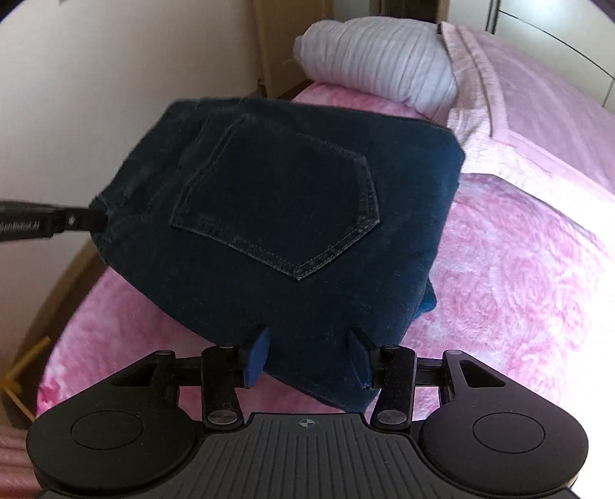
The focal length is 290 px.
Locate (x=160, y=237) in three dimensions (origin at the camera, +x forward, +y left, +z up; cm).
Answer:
(18.1, 10.2, 2.0)

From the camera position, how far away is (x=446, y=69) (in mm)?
400

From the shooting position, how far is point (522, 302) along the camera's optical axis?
0.307 meters

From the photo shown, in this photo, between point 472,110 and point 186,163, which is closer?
point 186,163

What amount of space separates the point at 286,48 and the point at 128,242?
5.380 feet

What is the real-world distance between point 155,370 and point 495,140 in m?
0.468

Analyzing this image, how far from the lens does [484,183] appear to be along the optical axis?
0.414 metres

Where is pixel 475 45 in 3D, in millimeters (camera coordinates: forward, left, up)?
(362, -324, 430)

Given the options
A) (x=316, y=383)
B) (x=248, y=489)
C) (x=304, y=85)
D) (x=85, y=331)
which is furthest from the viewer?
(x=304, y=85)

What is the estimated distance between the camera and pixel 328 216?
185mm

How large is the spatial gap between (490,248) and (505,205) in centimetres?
11.0

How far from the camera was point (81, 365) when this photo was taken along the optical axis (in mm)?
253

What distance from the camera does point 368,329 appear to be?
15.7cm

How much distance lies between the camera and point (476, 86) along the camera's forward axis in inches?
13.65

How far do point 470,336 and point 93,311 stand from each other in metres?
0.460

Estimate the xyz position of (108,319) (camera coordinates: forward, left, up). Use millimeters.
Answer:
(285, 244, -63)

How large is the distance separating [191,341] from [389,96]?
21.34 inches

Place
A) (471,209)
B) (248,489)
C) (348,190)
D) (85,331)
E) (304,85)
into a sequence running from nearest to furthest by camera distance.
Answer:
1. (248,489)
2. (348,190)
3. (85,331)
4. (471,209)
5. (304,85)

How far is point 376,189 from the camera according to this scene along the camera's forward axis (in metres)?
0.194

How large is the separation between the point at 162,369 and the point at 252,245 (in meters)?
0.110

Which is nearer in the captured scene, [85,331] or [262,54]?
[85,331]

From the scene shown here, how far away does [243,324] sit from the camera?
0.529 ft
